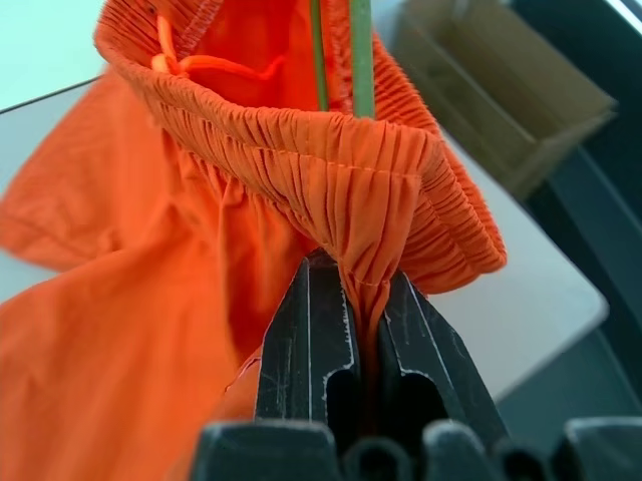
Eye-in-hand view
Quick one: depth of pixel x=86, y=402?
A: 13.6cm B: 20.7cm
B
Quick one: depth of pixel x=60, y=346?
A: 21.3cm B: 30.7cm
A
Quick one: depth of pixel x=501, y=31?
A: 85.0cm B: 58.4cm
A
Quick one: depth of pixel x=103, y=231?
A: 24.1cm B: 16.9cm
A
